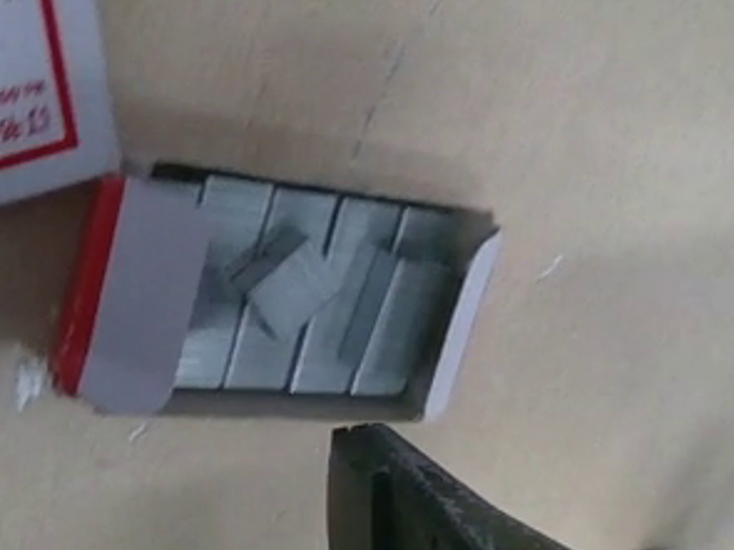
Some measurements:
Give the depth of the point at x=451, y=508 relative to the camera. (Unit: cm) 11.2 centimetres
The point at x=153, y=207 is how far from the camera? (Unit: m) 0.145 metres
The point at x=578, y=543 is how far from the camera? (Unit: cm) 26.1 centimetres
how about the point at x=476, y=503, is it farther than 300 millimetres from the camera no
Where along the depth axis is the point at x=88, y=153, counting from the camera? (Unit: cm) 13.7 centimetres
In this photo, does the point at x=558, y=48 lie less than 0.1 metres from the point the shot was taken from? no
